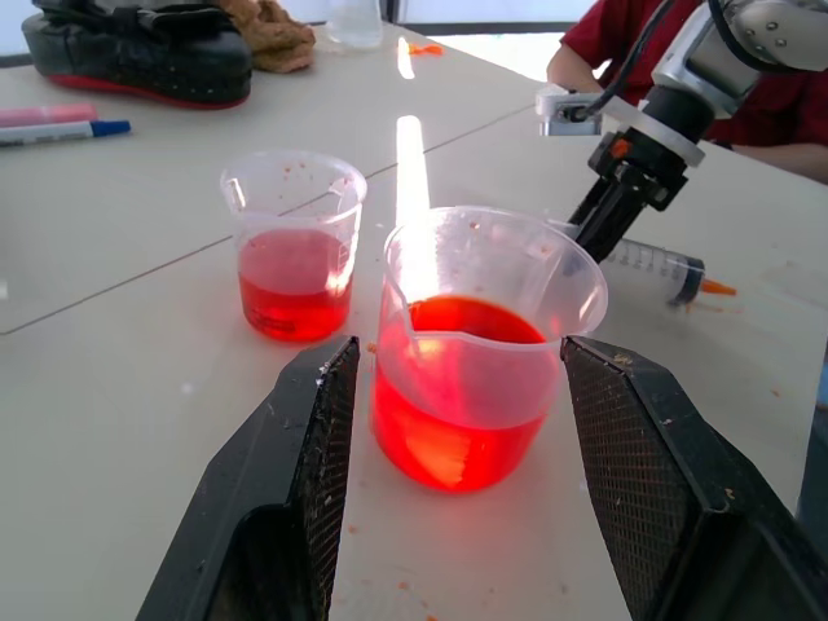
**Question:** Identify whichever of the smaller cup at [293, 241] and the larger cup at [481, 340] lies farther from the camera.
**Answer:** The smaller cup

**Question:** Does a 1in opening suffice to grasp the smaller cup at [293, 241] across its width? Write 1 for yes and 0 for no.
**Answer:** 0

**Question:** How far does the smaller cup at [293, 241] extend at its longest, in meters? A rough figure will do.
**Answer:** Approx. 0.11m

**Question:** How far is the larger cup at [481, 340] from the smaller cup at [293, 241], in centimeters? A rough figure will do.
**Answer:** Approx. 13cm

